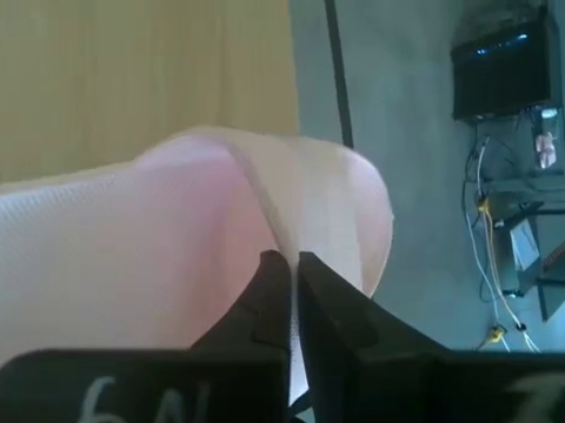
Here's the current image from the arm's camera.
distance between the spot at pixel <38, 275> and the spot at pixel <88, 79> (metres) = 0.18
the spot at pixel <446, 153> camera distance (metres) = 2.70
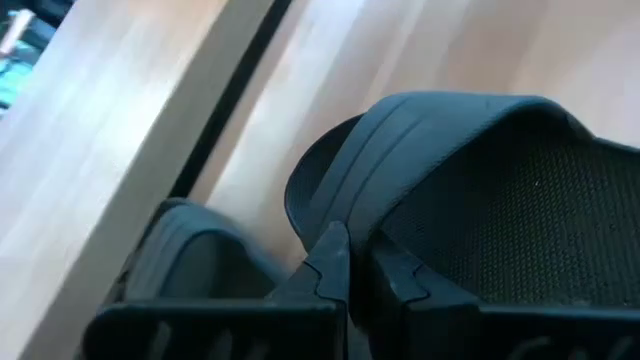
distance between the spot at pixel <298, 329> and the spot at pixel <465, 294> (metres) = 0.04
the spot at pixel <523, 79> camera distance (metres) = 0.18
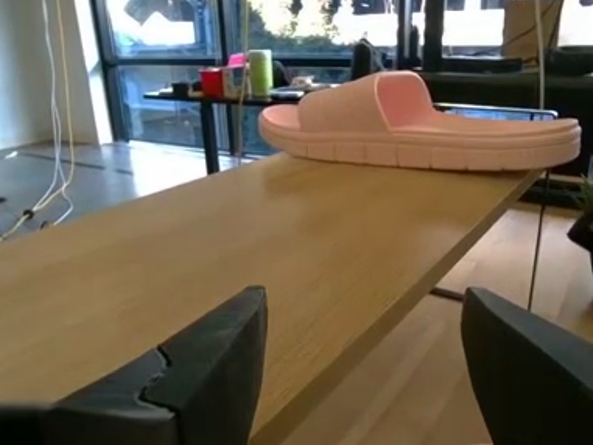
distance between the spot at pixel <16, 260> and the spot at pixel <98, 198> (metres) = 3.74
the spot at pixel <528, 58> camera distance (metres) = 1.10
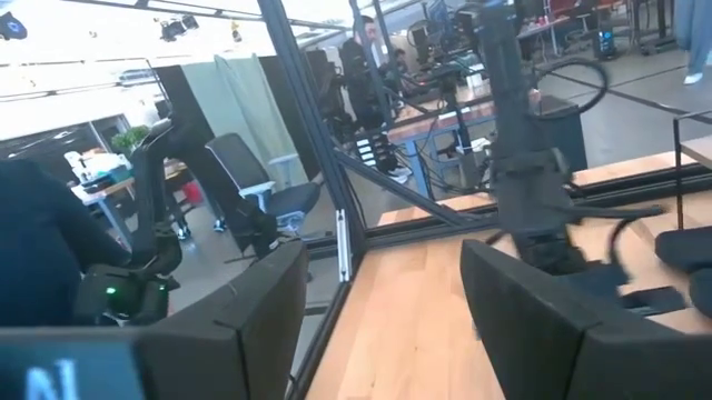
distance between the spot at pixel <382, 303> and the spot at pixel <287, 163> (metres) = 2.80
the spot at pixel <580, 316> camera distance (metres) = 0.06
